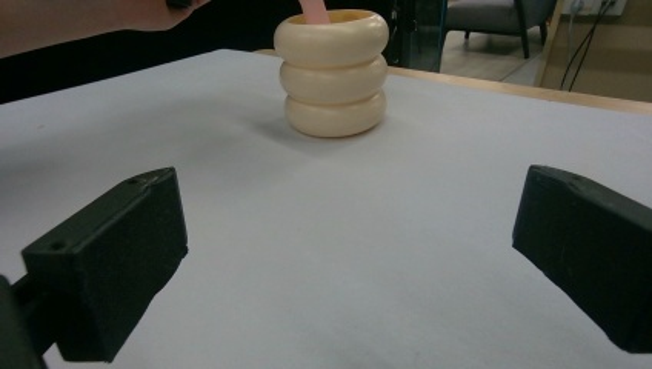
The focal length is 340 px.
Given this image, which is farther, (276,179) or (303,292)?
(276,179)

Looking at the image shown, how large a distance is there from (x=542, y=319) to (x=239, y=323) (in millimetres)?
141

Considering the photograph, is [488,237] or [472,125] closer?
[488,237]

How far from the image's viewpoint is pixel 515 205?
0.218 meters

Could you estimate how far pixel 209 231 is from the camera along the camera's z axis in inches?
8.63

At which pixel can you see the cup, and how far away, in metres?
(334, 73), 0.282 metres

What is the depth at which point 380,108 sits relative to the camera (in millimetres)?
317

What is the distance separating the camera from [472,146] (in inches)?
11.28

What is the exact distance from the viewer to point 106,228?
61 millimetres

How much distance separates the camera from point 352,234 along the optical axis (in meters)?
0.207

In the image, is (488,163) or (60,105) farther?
(60,105)

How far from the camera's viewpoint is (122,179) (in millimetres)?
281

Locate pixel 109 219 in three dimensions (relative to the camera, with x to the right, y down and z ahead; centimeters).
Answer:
(-4.1, 0.7, 6.3)

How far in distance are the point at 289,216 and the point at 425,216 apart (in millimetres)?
89

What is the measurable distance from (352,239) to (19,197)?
0.900 feet

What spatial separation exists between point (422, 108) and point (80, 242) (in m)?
0.355

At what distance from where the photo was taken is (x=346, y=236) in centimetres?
20.6

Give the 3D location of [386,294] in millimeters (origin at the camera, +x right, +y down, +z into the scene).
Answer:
(31, 56, 169)
